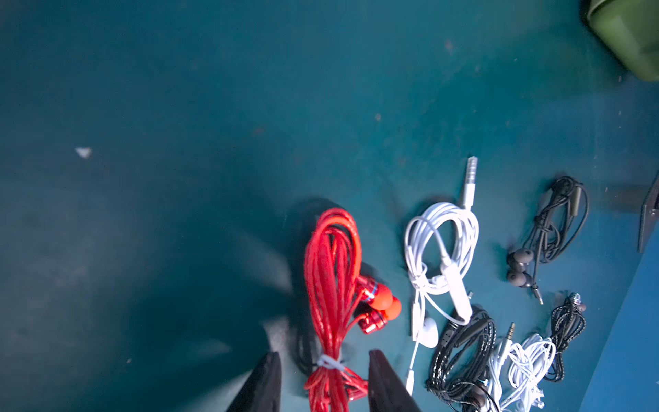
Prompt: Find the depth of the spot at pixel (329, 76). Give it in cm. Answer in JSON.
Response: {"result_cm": 8.6}

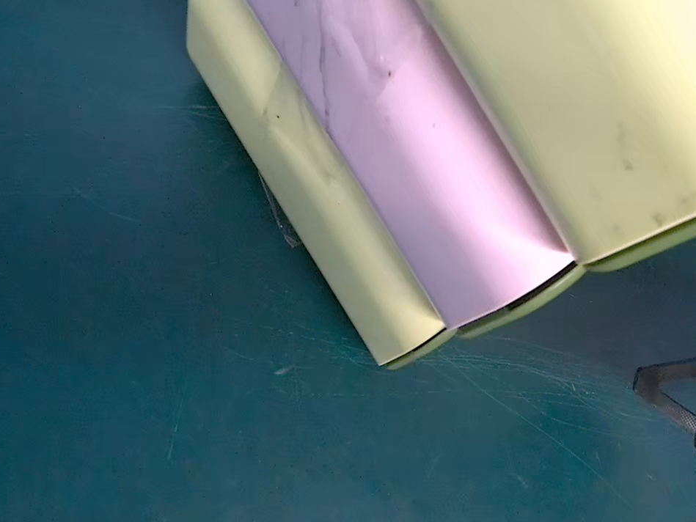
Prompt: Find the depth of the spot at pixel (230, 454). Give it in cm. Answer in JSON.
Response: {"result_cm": 24.3}

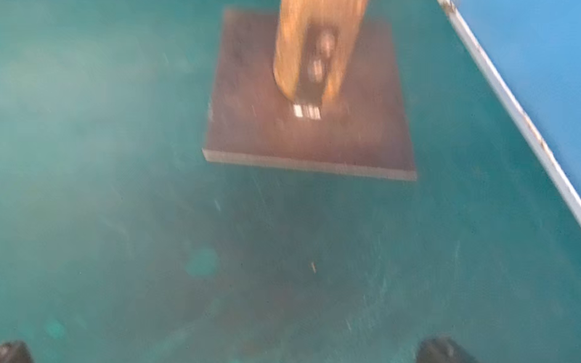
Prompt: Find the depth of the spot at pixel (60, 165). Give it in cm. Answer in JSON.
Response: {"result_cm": 26.3}

